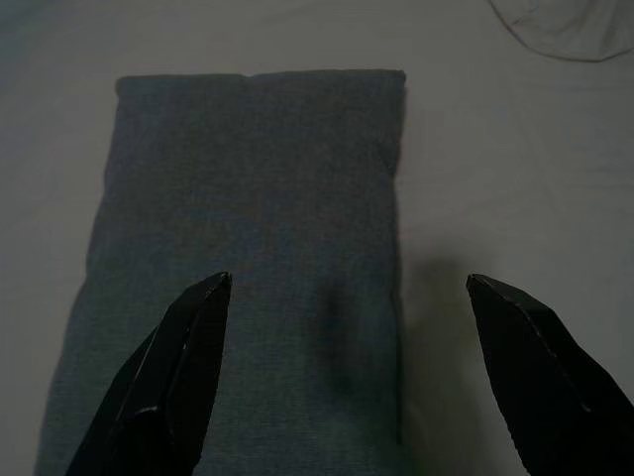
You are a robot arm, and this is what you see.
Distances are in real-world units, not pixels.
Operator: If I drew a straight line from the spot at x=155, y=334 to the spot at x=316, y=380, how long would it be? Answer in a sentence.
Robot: Between the spot at x=155, y=334 and the spot at x=316, y=380, the distance is 162 millimeters.
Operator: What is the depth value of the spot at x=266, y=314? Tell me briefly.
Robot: The spot at x=266, y=314 sits 239 millimeters from the camera.
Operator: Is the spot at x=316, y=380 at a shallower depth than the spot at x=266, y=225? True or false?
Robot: True.
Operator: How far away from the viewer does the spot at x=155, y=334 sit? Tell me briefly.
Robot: The spot at x=155, y=334 is at a depth of 80 millimeters.
